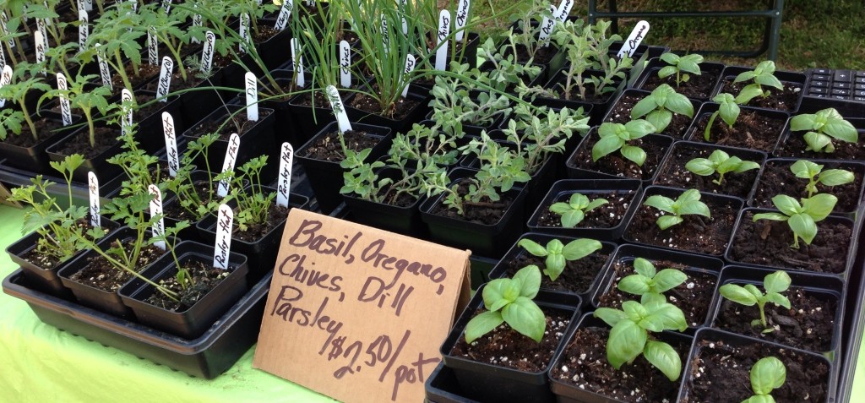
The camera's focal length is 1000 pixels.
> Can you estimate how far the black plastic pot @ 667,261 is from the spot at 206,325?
~14.9 inches
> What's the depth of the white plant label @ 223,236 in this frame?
~33.4 inches
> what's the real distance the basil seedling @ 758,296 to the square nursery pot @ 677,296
~2.7 inches
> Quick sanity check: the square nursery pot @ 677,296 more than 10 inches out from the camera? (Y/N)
Y
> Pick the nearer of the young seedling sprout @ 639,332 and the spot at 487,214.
The young seedling sprout @ 639,332
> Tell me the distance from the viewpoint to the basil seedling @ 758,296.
~27.9 inches
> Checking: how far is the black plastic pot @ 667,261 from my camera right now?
~31.2 inches
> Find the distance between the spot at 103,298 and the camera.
~33.4 inches
